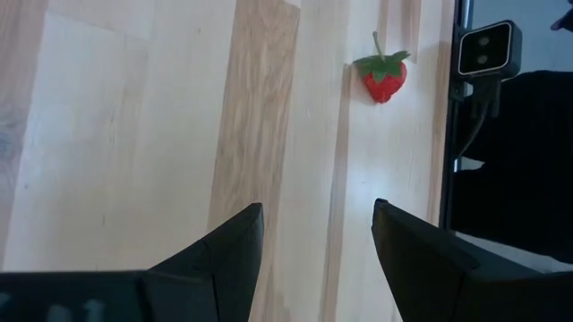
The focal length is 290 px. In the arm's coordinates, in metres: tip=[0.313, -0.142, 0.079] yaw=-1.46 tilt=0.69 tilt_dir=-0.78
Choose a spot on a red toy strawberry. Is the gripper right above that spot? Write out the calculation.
Red toy strawberry: pixel (382, 71)
Spot straight below the gripper: (233, 202)
Gap right in the picture: about 0.102 m
Gap up in the picture: about 0.094 m
Picture right, in the arm's axes = (cos(yaw), sin(yaw)) = (cos(-1.46), sin(-1.46)) = (0.111, -0.994)
Picture up, in the arm's axes = (-sin(yaw), cos(yaw)) = (0.994, 0.111)
Move = gap right * picture right + gap up * picture up = 0.102 * (0.111, -0.994) + 0.094 * (0.994, 0.111) = (0.105, -0.091) m
Target = tip + move = (0.313, -0.142) + (0.105, -0.091) = (0.418, -0.233) m
Length of the move = sqrt(0.105^2 + (-0.091)^2) = 0.139 m
Lined up (within 0.02 m)? 0.139 >= 0.02, so no
